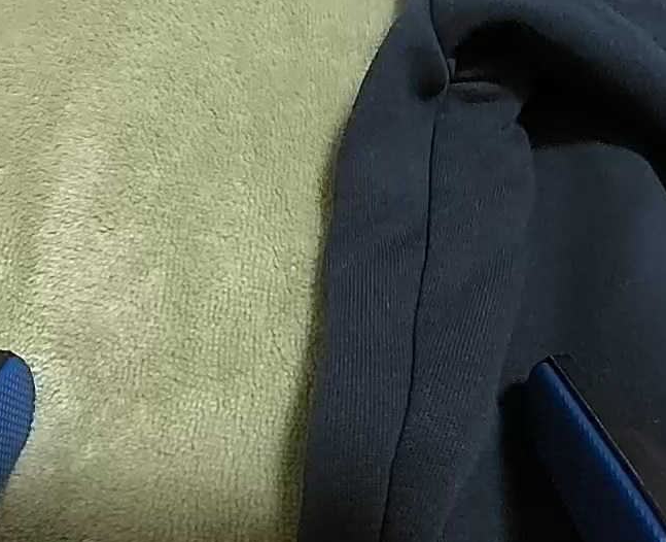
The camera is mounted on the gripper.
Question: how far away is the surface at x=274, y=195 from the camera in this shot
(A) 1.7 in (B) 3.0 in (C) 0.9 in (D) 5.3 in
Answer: (D) 5.3 in

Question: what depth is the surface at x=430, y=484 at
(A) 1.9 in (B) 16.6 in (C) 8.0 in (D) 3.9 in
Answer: (D) 3.9 in

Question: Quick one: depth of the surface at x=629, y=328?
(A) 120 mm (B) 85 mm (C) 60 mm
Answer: (A) 120 mm

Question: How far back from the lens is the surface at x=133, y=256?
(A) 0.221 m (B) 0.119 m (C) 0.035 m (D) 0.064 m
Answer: (B) 0.119 m

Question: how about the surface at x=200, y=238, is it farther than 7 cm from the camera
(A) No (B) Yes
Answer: (B) Yes

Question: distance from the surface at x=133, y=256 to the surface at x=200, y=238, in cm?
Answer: 1.4 cm

